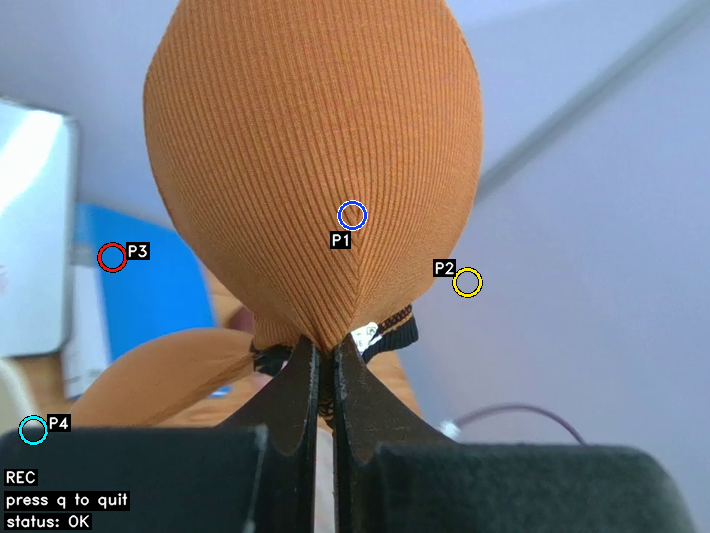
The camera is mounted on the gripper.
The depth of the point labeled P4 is 3.3 cm.
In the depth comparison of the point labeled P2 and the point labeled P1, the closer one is the point labeled P1.
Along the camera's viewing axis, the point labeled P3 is 70.2 cm out.
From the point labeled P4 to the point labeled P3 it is 75.3 cm.
